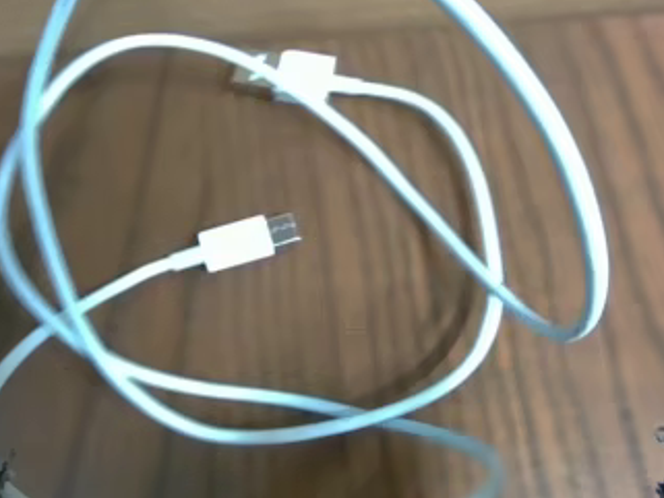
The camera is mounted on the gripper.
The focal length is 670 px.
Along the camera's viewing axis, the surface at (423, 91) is 190mm out.
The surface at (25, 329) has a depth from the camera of 162mm.
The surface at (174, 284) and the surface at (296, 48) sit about 79mm from each other.
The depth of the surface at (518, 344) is 162mm.
